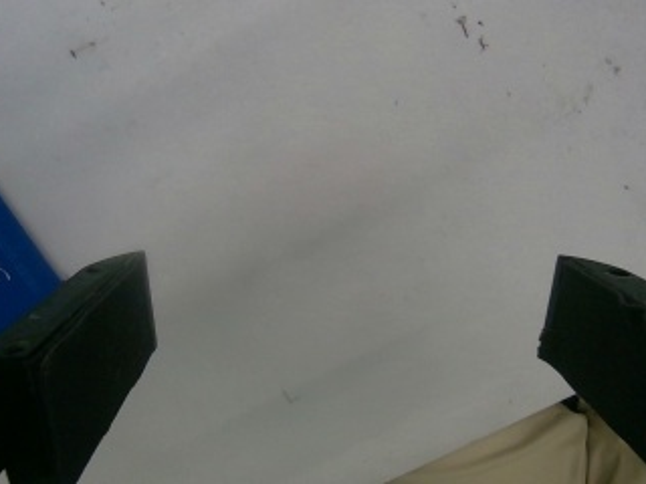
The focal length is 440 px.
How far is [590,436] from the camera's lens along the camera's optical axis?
0.362 metres

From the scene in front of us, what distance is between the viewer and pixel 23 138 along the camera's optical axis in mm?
166

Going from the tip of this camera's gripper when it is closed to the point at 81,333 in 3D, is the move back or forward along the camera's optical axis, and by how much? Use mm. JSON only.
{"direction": "back", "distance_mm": 44}

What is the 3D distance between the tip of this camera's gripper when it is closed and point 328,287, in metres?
0.072

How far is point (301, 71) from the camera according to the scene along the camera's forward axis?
166 mm

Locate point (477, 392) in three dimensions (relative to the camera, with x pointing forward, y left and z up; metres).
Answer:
(0.199, -0.069, -0.067)

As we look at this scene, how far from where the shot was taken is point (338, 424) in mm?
199

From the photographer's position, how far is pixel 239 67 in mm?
165

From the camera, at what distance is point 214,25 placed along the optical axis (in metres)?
0.161

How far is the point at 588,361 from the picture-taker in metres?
0.083

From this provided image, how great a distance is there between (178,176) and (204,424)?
0.112m

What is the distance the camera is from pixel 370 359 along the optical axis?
0.193m

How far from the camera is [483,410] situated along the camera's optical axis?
201 millimetres

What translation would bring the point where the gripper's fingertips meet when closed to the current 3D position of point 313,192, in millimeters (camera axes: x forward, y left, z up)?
(62, 8, 27)

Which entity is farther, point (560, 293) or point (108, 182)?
point (108, 182)

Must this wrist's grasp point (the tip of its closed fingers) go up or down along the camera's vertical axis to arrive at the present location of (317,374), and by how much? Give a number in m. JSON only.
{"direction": "down", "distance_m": 0.051}

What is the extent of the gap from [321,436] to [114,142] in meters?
0.155

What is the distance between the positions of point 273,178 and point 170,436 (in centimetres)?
12.7

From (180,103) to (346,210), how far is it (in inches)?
3.03

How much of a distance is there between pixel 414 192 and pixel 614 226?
85mm

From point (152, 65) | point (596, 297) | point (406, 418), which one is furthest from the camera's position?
point (406, 418)

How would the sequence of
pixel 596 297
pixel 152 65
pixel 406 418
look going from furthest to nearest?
1. pixel 406 418
2. pixel 152 65
3. pixel 596 297

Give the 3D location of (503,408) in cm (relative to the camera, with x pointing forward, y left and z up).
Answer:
(20.1, -8.1, -7.5)

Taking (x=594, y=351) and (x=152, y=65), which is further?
(x=152, y=65)

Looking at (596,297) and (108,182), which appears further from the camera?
(108,182)

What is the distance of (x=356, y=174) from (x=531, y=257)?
0.268 ft

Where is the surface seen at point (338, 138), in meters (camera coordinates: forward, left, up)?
(0.172, -0.006, 0.041)
